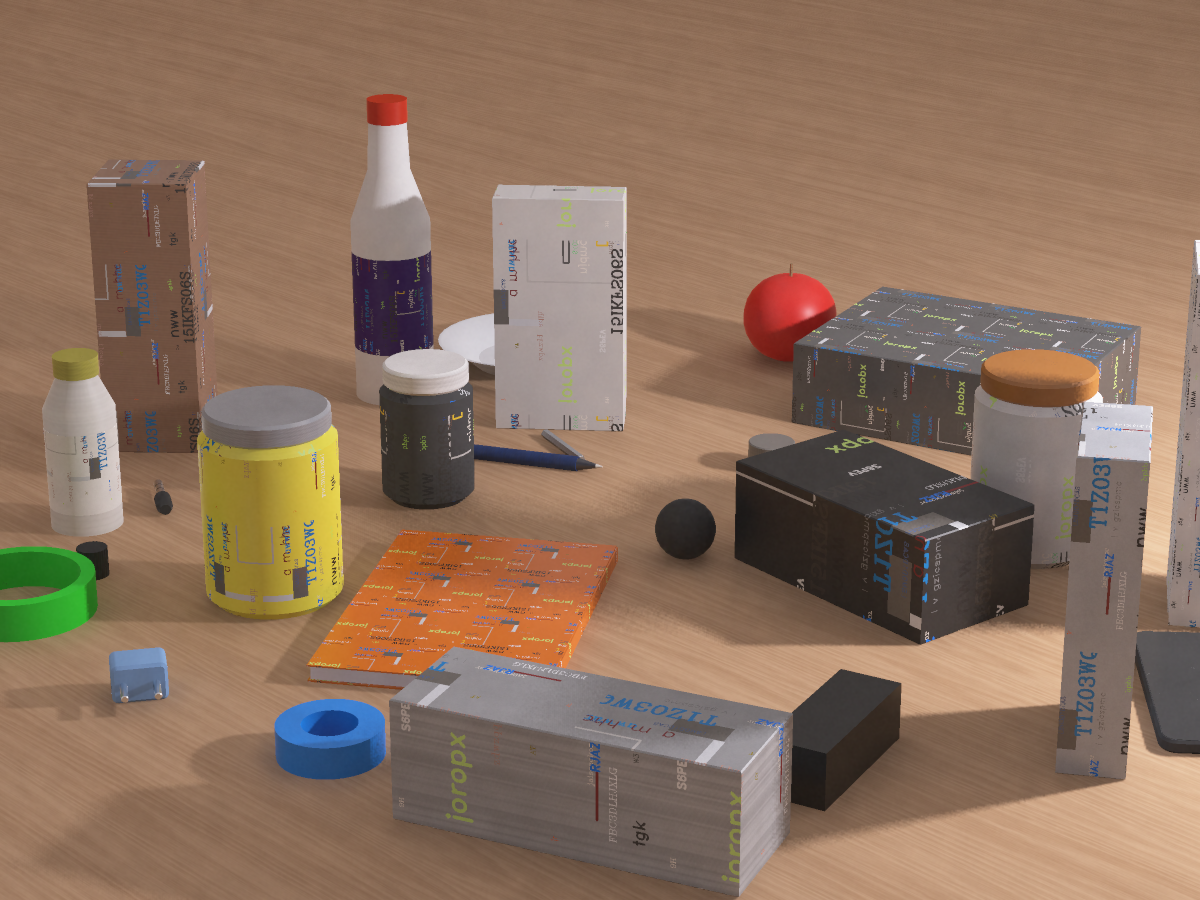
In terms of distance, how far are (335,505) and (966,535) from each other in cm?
38.8

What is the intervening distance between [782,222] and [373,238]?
0.63 m

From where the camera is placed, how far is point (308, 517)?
159.6cm

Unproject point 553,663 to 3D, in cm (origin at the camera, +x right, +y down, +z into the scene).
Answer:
(-2.7, 12.5, 153.1)

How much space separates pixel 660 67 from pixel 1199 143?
26.58 inches

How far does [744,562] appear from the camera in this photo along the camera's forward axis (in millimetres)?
1697

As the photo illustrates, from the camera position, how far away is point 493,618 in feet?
5.22

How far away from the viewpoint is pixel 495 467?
1.86 m

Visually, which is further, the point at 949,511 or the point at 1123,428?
the point at 949,511

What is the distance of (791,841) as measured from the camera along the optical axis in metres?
1.35

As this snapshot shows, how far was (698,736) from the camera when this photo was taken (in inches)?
51.63

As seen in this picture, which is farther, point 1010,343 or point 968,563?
point 1010,343

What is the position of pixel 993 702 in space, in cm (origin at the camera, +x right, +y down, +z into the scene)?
(22.7, 14.6, 150.6)

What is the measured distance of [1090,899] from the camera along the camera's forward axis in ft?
4.26

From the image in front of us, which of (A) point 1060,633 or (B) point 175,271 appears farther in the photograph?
(B) point 175,271

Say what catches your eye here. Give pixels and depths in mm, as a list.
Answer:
- ball [685,528]: 1681 mm
- box [593,768]: 1312 mm

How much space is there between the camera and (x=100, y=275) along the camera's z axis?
1.84 metres

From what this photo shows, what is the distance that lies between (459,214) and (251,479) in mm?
950
